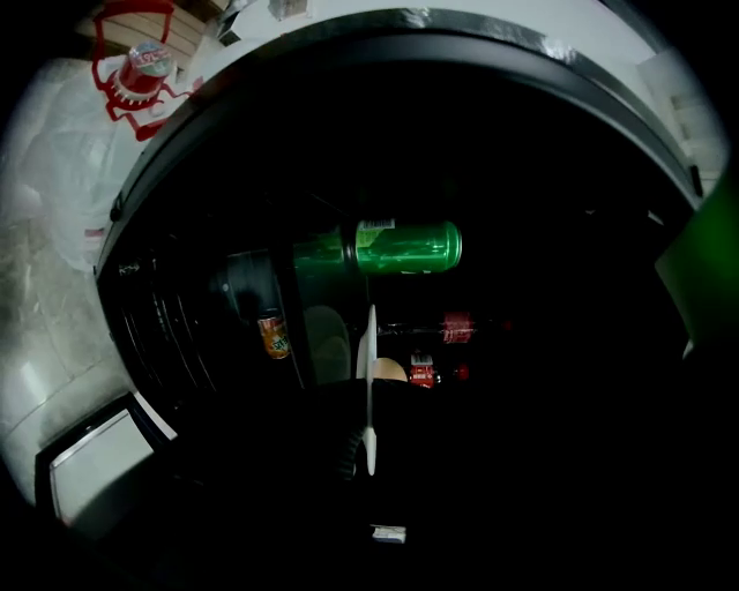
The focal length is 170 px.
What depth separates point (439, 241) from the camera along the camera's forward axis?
16.5cm

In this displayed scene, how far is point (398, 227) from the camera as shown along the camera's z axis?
6.70 inches

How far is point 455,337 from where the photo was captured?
0.24 meters

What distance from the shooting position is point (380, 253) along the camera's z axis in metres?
0.18

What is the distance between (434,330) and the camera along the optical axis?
255 millimetres

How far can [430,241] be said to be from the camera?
16.7 cm

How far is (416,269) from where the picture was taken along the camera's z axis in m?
0.18

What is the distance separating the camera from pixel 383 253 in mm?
176
